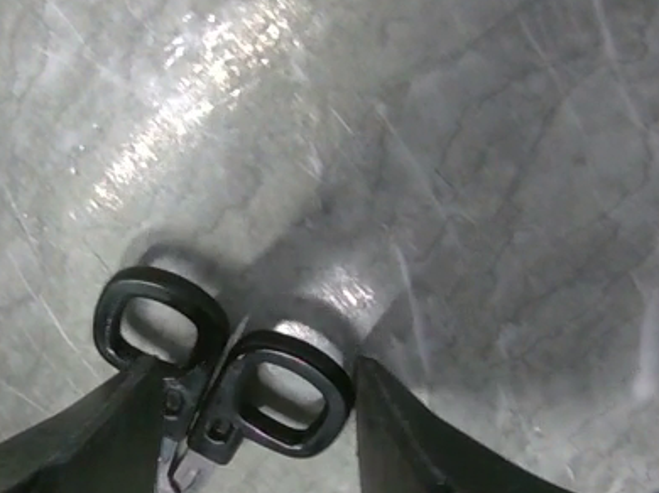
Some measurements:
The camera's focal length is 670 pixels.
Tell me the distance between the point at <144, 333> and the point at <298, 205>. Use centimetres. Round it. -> Roughly 5 cm.
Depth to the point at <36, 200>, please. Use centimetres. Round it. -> Roughly 15 cm from the viewpoint.
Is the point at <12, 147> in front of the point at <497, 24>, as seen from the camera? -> No
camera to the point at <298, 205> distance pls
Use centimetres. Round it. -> I'd estimate 14 cm.
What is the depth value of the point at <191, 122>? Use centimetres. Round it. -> It's about 13 cm away.
